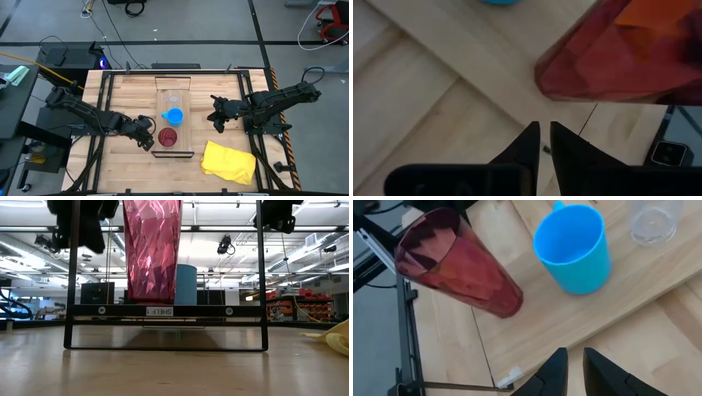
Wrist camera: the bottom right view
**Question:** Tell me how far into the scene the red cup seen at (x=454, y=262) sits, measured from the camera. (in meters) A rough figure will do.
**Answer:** 0.23 m

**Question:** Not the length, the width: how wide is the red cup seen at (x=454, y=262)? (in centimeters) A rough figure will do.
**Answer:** 8 cm

